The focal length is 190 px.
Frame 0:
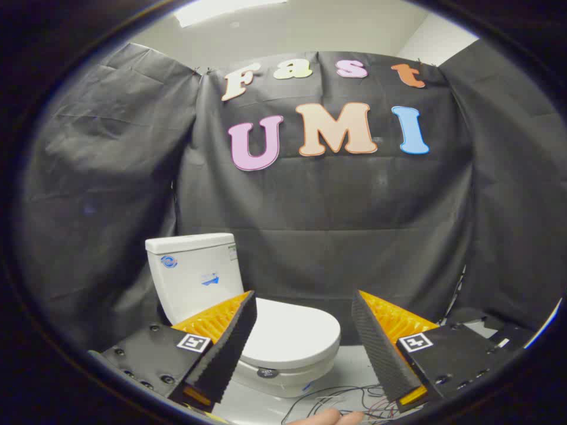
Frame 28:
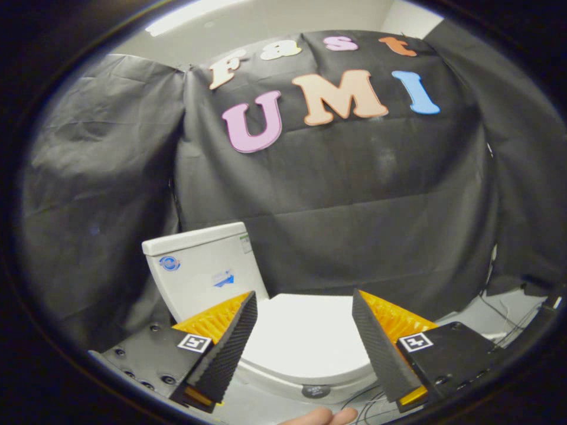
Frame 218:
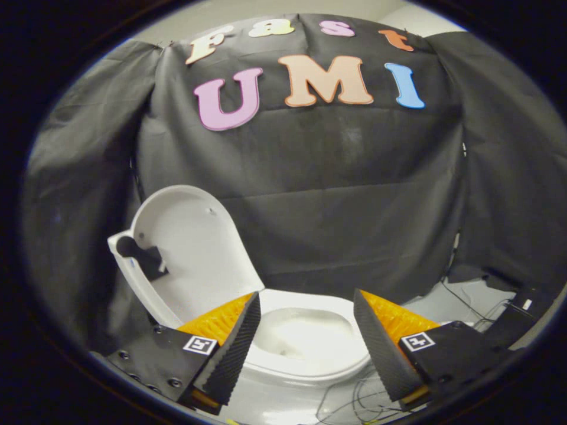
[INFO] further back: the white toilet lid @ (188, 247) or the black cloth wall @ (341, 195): The black cloth wall
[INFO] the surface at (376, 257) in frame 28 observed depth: 683 millimetres
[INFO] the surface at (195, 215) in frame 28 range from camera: 869 millimetres
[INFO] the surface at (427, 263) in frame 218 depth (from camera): 716 millimetres
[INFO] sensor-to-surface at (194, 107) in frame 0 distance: 973 millimetres
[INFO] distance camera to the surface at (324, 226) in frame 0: 824 millimetres
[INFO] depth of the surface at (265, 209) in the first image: 883 millimetres
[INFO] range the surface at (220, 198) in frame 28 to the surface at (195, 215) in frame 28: 161 millimetres
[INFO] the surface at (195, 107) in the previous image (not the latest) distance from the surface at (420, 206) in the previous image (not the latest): 1274 millimetres
